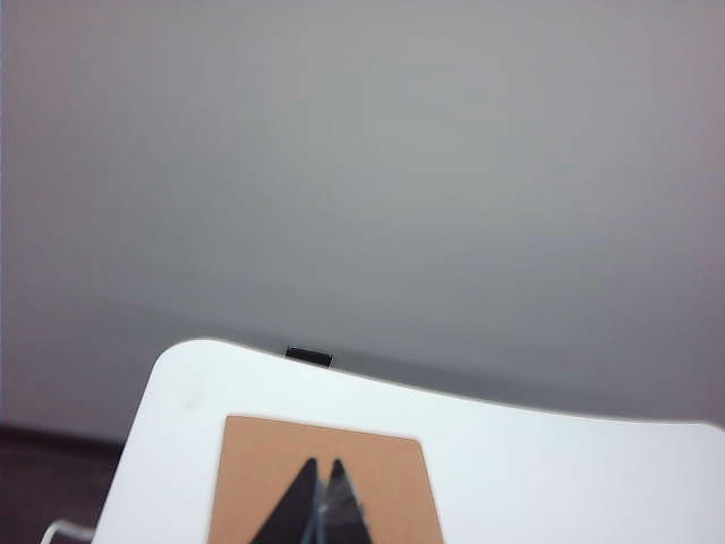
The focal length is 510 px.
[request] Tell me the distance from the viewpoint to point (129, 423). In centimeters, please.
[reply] roughly 106.3 cm
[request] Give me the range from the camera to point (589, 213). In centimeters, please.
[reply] roughly 85.0 cm
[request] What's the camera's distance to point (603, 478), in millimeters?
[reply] roughly 531 mm
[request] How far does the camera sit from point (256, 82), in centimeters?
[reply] roughly 69.7 cm
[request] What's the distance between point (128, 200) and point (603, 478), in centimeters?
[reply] roughly 73.0 cm
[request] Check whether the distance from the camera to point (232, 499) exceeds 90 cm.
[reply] no
